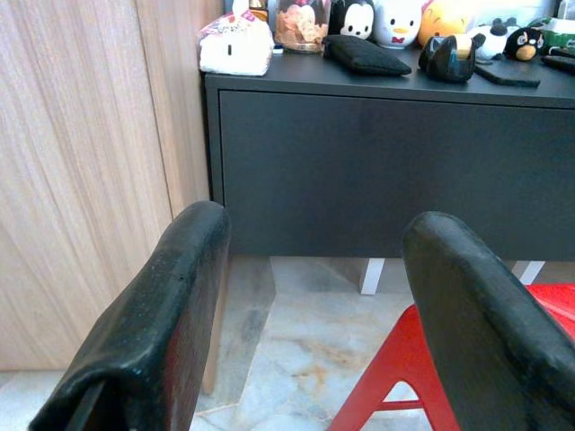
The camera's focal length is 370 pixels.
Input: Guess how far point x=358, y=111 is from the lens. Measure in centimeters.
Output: 55.5cm
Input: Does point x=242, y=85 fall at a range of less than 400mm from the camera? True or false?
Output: false
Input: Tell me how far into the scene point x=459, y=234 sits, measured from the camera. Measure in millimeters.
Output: 85mm
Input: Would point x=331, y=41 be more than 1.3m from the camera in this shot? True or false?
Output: false
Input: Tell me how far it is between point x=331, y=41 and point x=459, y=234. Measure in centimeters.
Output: 66.1cm
